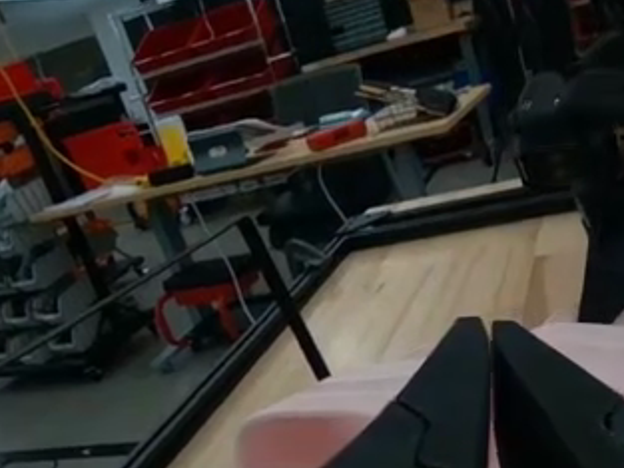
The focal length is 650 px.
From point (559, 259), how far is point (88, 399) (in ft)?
10.043

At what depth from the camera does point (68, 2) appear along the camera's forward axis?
5607 millimetres

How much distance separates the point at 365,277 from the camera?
0.768m

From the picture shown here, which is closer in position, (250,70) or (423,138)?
(423,138)

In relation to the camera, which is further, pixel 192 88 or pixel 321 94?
pixel 192 88

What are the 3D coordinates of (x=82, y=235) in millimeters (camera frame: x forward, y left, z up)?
(3610, 1162, -13)

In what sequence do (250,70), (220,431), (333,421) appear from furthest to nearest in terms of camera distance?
(250,70)
(220,431)
(333,421)

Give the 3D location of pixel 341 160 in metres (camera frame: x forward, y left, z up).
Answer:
(2.492, -0.123, 0.281)

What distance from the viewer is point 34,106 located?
3434 millimetres

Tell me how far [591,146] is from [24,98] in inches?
136.82

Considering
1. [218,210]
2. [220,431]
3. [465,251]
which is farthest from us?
[218,210]

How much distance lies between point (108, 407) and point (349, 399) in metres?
3.071

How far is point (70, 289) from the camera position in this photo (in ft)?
11.898

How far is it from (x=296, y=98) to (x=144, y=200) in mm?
891

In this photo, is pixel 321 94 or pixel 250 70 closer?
pixel 321 94

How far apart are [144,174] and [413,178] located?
1327 millimetres

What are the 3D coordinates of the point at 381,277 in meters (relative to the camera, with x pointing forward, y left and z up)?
(0.750, -0.083, -0.051)

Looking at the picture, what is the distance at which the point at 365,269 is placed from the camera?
79.1 cm

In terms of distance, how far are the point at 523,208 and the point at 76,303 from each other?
10.558 feet

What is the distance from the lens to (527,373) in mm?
79

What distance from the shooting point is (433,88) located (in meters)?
2.609

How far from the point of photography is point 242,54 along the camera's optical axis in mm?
5437

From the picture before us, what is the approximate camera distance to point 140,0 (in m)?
5.549
